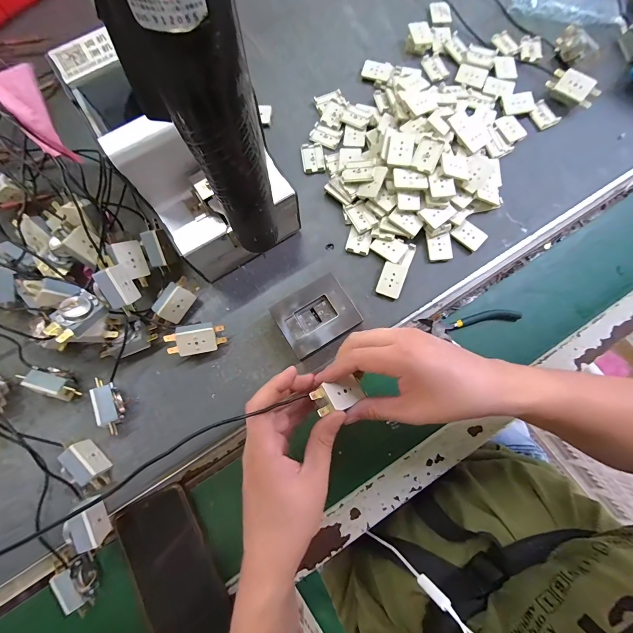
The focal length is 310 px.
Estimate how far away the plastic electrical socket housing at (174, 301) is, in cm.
34.2
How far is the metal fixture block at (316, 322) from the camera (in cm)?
34.1
